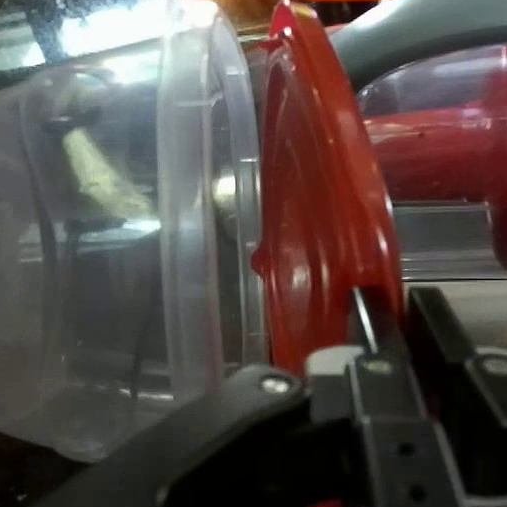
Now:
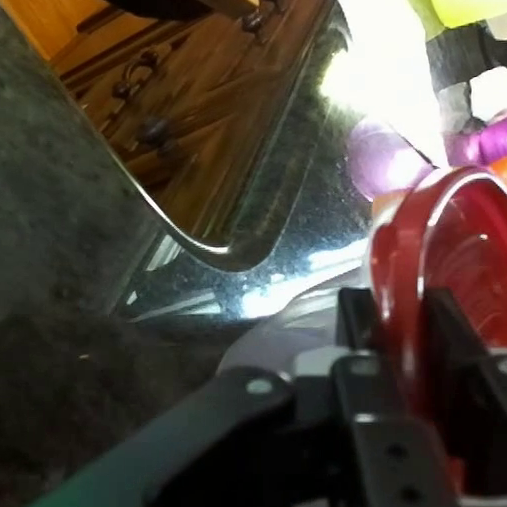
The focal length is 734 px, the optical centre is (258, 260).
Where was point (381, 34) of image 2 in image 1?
out of view
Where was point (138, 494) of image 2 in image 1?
on the gripper
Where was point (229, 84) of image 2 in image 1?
out of view
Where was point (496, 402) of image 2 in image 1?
on the gripper
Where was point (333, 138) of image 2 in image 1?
out of view
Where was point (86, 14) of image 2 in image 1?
out of view
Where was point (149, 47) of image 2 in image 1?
out of view
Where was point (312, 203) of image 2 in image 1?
out of view
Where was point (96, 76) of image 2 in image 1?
out of view
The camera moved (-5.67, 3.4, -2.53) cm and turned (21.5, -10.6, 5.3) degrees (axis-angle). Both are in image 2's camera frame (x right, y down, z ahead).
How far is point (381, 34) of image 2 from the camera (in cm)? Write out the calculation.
Same point in image 1: out of view, so can't triangulate
Estimated depth ≈ 54.1 cm
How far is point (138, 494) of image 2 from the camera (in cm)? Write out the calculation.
Same point in image 1: it moves with the camera, so can't triangulate
Estimated depth ≈ 9.4 cm
